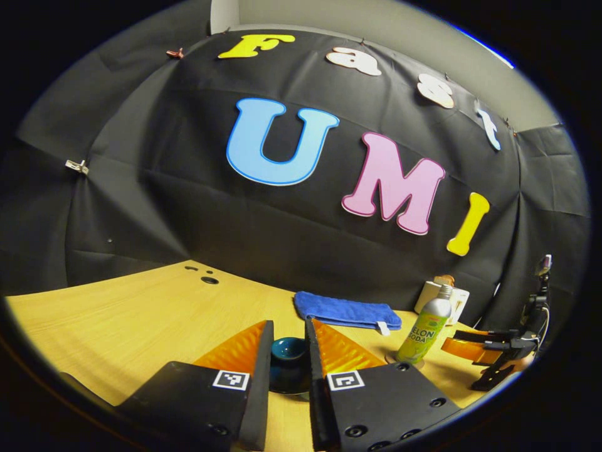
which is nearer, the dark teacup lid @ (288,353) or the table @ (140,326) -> dark teacup lid
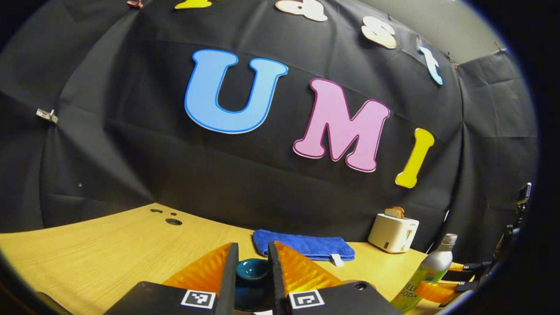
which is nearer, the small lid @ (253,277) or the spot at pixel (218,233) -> small lid @ (253,277)
